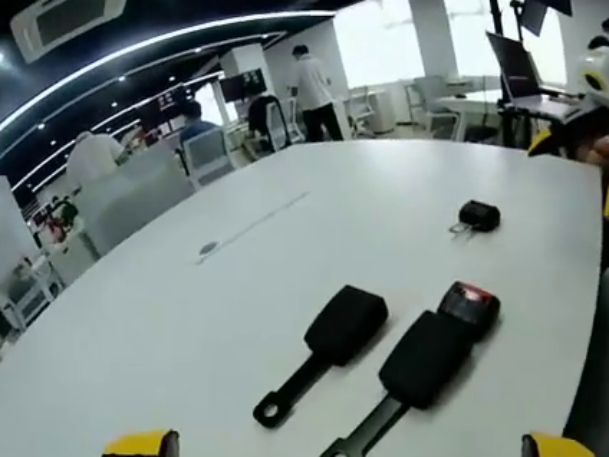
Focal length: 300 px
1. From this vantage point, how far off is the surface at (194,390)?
Approx. 27.2cm
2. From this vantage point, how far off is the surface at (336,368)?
Approx. 24.6cm
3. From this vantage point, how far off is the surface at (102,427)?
Approx. 25.2cm
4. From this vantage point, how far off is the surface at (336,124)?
Approx. 335.1cm
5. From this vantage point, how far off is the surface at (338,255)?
Approx. 41.4cm
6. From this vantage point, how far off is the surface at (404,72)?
Approx. 421.3cm
